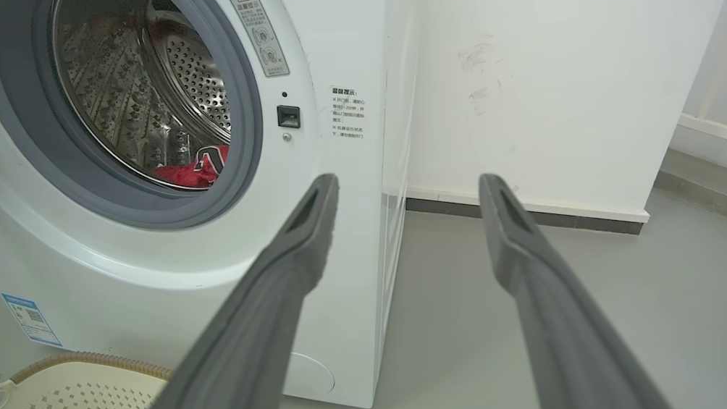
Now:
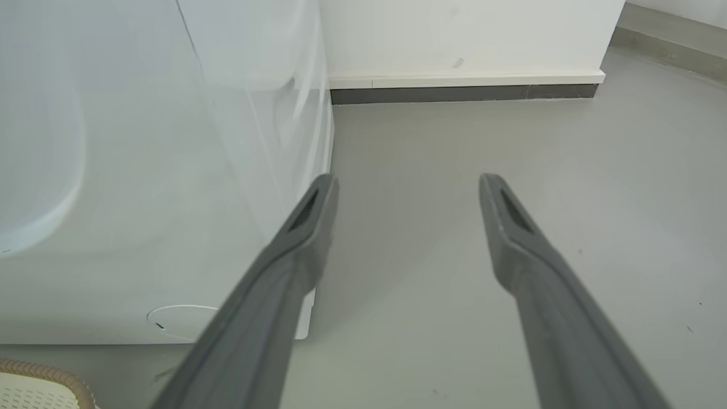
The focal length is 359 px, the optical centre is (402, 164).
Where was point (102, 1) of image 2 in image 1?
[348, 158]
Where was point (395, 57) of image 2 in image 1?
[462, 179]
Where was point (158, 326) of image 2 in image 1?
hidden
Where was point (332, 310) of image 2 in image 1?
[391, 389]
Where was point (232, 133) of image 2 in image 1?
[381, 231]
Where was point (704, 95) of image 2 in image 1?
out of view
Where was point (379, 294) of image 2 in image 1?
[432, 382]
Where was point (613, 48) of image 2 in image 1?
[660, 190]
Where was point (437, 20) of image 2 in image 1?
[500, 155]
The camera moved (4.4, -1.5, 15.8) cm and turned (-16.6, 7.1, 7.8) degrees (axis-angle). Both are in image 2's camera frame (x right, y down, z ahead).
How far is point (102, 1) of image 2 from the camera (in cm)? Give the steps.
In image 1: (348, 158)
Lens distortion: too large to triangulate
Depth by eye ≈ 17.0 cm
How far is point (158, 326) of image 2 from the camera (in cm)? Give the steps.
In image 1: hidden, so can't triangulate
Depth by eye ≈ 41.3 cm
